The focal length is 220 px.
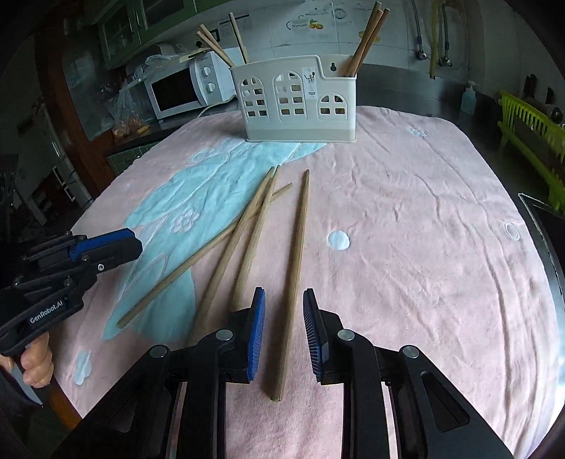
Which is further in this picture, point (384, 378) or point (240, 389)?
point (240, 389)

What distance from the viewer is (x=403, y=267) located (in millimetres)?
156

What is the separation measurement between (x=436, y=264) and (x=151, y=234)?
30.4cm

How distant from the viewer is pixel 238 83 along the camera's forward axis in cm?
28.1

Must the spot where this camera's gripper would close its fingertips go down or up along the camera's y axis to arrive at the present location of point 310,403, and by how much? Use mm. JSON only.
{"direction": "down", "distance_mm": 63}

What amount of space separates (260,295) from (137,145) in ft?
3.50

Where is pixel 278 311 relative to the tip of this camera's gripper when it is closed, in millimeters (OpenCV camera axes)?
(-3, 15, 22)

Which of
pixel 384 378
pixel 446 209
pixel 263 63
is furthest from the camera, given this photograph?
pixel 263 63

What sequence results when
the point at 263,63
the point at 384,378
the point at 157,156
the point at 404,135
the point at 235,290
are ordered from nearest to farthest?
the point at 384,378, the point at 235,290, the point at 263,63, the point at 404,135, the point at 157,156

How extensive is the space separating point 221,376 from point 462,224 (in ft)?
0.81

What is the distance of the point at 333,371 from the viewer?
0.07m

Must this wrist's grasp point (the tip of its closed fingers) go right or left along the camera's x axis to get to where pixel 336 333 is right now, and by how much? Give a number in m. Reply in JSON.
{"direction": "right", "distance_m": 0.022}

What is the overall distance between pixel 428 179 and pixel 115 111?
4.761 ft

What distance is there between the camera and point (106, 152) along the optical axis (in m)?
0.88

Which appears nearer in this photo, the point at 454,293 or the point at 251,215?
the point at 454,293

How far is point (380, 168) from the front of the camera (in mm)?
249

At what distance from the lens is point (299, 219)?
8.14 inches

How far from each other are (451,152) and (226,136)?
0.44 metres

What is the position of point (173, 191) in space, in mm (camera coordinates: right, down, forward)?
(-160, -71, 287)

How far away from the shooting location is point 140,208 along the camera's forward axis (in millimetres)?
277

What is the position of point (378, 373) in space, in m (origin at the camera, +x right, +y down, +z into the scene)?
(0.032, 0.044, 0.056)

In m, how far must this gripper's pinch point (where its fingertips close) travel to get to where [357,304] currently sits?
0.06

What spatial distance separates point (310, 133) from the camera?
0.32 metres

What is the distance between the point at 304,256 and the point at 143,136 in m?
0.99

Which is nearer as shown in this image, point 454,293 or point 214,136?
point 454,293

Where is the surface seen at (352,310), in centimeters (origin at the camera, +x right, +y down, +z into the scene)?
(5.0, 5.0, 14.2)

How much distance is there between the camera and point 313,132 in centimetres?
31.2
